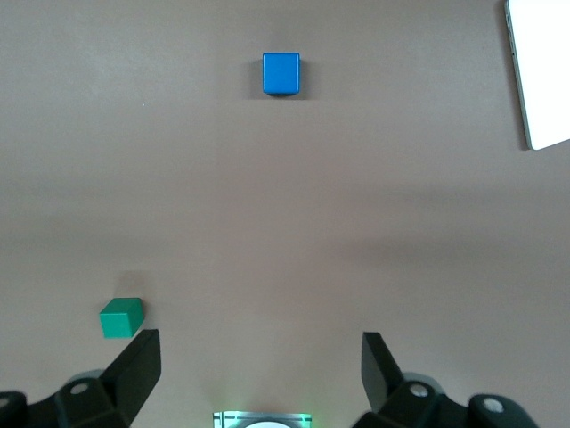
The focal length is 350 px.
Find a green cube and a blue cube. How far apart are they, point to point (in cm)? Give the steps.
Green cube: at (122, 317), depth ≈ 56.7 cm
Blue cube: at (282, 74), depth ≈ 45.6 cm
Offset in the image plane ≈ 44.5 cm
Depth offset = 56.7 - 45.6 = 11.1 cm
Distance = √(offset in the image plane² + depth offset²) = √(44.5² + 11.1²) = 45.9 cm
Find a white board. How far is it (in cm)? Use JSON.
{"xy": [543, 71], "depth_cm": 49.7}
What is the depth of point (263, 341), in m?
0.635
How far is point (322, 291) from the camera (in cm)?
60.5
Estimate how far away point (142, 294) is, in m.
0.607
